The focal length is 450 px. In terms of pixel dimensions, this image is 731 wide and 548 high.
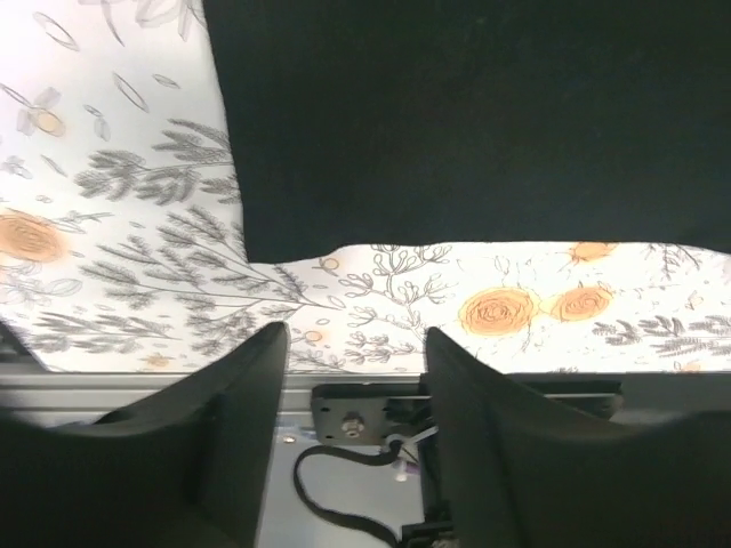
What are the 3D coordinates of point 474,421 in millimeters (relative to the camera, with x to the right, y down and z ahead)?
(23, 28, 88)

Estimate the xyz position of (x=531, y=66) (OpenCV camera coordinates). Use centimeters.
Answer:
(5.5, -6.6, 13.9)

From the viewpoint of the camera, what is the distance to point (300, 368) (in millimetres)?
263

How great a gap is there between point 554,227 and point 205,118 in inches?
5.60

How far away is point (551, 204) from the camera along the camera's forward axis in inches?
6.95

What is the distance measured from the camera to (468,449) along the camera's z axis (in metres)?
0.092

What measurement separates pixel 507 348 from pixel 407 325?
61 millimetres

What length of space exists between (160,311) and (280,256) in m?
0.078

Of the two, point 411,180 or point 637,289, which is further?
point 637,289

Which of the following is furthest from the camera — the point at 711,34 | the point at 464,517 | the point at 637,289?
the point at 637,289

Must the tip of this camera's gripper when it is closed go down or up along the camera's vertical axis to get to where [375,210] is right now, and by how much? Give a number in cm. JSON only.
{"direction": "up", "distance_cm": 4.5}

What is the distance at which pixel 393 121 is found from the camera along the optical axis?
0.153 m

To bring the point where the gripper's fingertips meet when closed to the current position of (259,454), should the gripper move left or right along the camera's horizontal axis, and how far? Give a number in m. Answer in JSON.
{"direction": "left", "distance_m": 0.024}

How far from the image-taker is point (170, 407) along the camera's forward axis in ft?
0.256

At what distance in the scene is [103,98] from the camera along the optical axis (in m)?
0.149

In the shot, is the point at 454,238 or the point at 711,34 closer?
the point at 711,34

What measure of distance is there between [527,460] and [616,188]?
0.146 metres

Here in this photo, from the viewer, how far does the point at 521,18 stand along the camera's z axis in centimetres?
12.9

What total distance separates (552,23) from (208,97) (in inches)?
4.30

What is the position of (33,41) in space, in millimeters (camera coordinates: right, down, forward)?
(-99, -73, 136)

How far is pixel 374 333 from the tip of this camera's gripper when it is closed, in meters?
0.091

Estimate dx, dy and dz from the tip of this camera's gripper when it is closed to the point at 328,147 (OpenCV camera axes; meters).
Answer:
(-0.009, -0.065, 0.011)

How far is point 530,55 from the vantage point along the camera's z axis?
5.37 inches

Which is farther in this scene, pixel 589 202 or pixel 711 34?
pixel 589 202

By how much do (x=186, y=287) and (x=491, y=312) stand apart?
0.151m

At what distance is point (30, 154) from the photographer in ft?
0.538

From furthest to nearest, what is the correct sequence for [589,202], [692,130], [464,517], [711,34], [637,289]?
1. [637,289]
2. [589,202]
3. [692,130]
4. [711,34]
5. [464,517]
